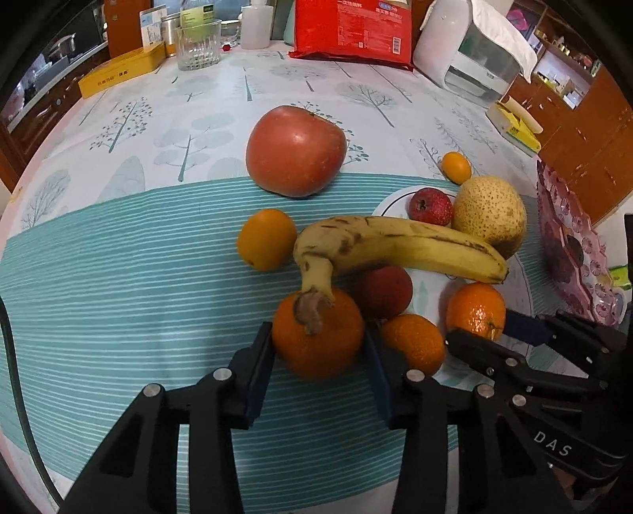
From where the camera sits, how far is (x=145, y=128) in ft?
0.604

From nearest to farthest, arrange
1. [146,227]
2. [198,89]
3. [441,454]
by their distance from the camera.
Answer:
[441,454], [146,227], [198,89]

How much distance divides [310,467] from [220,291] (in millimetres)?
115

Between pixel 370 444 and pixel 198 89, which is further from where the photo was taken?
pixel 198 89

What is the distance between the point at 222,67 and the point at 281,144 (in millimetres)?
310

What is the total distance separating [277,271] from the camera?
14.6 centimetres

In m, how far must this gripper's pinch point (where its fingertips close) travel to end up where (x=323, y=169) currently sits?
0.095

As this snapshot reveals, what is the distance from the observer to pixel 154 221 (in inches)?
5.66

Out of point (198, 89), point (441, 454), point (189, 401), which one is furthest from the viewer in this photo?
point (198, 89)

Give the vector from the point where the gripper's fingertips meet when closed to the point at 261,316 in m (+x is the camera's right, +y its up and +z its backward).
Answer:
(-0.030, 0.008, -0.003)

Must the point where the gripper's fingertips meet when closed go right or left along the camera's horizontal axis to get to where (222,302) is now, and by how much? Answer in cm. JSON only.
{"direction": "left", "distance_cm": 5.3}

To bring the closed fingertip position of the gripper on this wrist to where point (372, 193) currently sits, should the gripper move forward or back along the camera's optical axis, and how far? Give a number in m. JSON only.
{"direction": "forward", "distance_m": 0.057}

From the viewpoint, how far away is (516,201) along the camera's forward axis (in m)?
0.122

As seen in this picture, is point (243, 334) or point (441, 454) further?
point (243, 334)

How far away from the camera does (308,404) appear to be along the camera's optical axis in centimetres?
11.7

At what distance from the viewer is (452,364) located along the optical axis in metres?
0.138

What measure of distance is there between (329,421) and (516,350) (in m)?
0.175

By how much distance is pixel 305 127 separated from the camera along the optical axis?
0.418 ft

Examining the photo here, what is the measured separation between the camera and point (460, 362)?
0.139 metres

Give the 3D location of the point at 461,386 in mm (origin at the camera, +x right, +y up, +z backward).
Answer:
(103, -83, -133)

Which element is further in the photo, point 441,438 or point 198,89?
point 198,89

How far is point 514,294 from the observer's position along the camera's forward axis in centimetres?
17.6

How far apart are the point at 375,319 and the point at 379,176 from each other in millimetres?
133

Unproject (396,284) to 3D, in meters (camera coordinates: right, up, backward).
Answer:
(0.042, -0.008, -0.121)

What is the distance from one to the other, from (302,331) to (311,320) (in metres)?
0.029

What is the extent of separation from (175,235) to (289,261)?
8.0 cm

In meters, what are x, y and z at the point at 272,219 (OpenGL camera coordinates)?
(-0.022, 0.025, -0.125)
